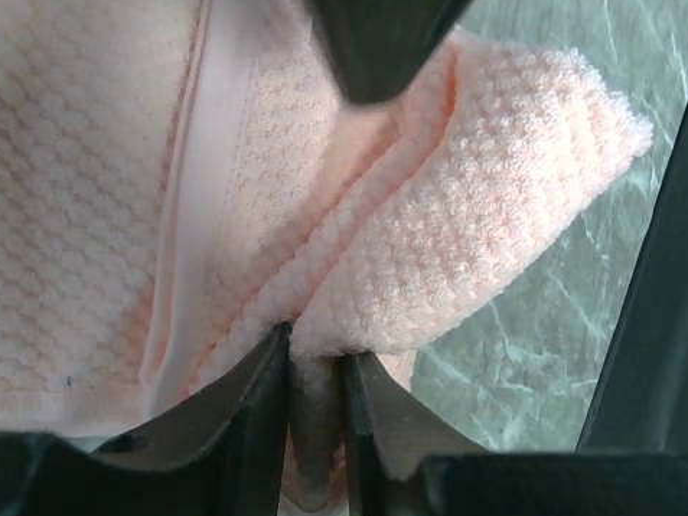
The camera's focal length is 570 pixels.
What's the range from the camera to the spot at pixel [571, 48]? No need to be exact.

approximately 8 inches

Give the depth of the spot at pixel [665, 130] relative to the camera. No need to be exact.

approximately 10 inches

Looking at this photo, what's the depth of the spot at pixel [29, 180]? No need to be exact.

approximately 5 inches

